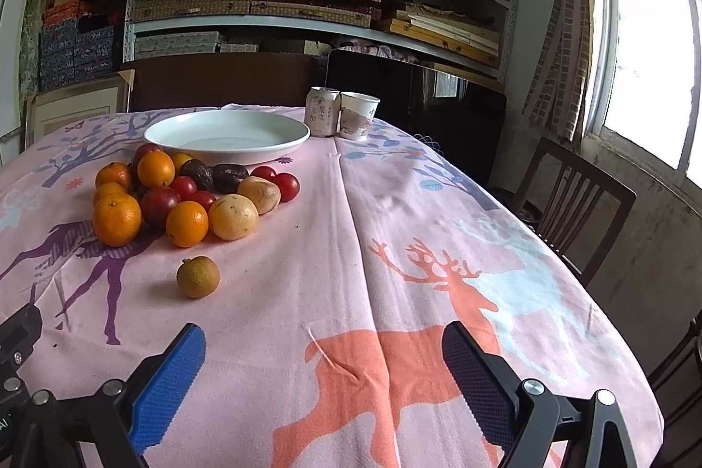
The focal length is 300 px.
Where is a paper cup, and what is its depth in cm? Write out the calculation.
Pixel: (359, 116)
Opposite edges: (340, 114), (372, 119)
Apparent size = sqrt((372 - 340)**2 + (119 - 114)**2) = 32 px
Real size ~ 5.9 cm
Depth = focal length * real size / apparent size = 300 * 5.9 / 32 = 55.3 cm
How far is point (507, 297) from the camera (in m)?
0.22
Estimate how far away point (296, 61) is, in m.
1.11
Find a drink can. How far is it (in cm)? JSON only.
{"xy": [323, 112], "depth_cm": 50.9}
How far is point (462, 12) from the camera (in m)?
1.20
